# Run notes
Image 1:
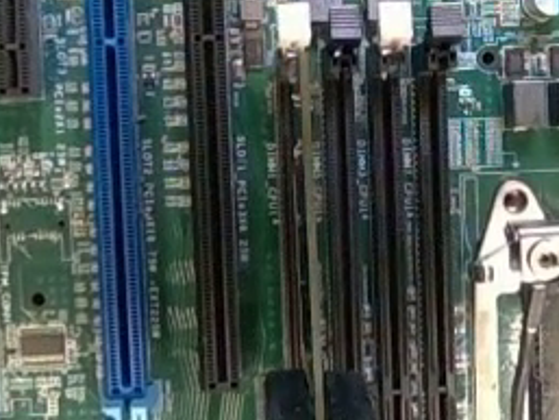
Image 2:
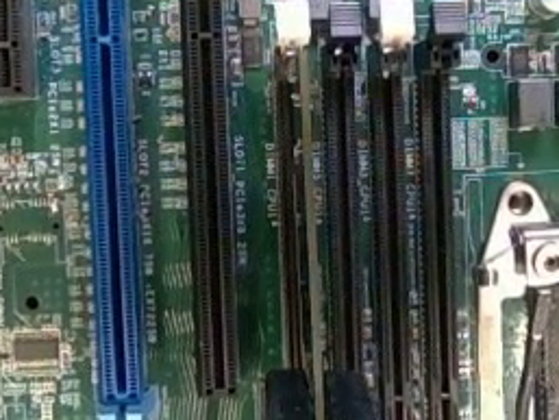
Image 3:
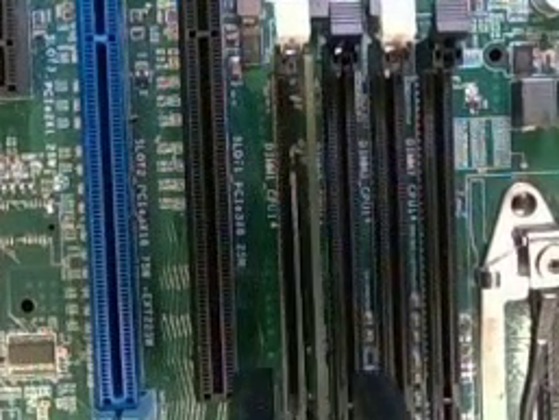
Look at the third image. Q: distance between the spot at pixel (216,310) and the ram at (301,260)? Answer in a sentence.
They're about 2.1 cm apart.
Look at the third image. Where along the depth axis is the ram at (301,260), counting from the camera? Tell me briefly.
Looks like 18.6 cm.
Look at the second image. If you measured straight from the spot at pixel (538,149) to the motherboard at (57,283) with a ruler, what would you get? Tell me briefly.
Approximately 11.0 cm.
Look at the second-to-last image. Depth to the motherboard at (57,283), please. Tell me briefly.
Around 18.8 cm.
